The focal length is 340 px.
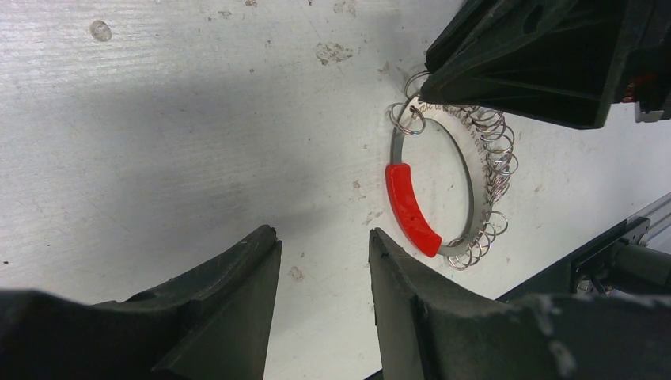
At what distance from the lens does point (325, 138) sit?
0.614 feet

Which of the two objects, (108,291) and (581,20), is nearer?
(581,20)

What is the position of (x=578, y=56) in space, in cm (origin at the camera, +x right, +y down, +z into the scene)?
(8.9, -5.0, 12.3)

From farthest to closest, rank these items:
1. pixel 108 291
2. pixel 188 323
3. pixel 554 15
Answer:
pixel 108 291, pixel 554 15, pixel 188 323

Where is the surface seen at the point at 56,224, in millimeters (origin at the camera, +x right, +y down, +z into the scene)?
(-110, 12, 134)

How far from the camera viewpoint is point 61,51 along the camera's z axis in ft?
0.401

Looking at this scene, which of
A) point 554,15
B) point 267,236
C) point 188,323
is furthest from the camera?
point 267,236

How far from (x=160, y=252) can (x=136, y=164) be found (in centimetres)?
4.2

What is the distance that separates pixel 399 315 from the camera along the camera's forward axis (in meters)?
0.075

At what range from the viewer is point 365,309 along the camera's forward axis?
23.6 cm

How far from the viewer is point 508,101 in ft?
0.527

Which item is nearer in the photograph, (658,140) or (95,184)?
(95,184)

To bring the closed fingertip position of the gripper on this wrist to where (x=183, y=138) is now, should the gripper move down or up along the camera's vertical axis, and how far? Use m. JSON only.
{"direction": "up", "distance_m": 0.042}

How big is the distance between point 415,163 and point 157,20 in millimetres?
161

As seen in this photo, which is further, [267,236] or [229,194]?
[229,194]

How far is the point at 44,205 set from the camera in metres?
0.130

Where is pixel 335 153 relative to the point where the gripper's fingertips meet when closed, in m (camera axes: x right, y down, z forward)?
(0.006, -0.039, 0.043)

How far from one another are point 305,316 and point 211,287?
0.464 feet

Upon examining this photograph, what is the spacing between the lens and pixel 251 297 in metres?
0.101

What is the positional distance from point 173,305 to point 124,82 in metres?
0.110

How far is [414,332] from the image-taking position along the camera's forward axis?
2.39 inches

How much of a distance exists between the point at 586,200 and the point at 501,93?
0.303m

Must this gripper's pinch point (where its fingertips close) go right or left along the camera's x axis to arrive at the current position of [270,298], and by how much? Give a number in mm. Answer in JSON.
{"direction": "left", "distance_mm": 18}

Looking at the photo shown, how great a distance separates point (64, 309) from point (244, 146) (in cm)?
13.3

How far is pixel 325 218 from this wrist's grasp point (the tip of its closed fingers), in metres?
0.051

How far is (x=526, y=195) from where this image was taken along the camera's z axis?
0.308 meters

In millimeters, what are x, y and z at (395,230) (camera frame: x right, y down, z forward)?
(42, 25, 232)
